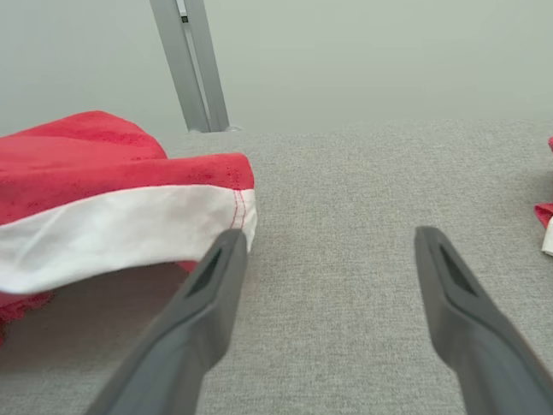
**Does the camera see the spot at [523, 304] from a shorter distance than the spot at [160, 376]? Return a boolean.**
False

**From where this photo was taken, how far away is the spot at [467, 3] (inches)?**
24.2 inches from the camera.

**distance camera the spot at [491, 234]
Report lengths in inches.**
Its depth is about 10.1 inches.

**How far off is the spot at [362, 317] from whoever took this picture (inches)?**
The spot at [362, 317] sits about 8.6 inches away.

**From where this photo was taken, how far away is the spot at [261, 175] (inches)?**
The depth is 13.7 inches.

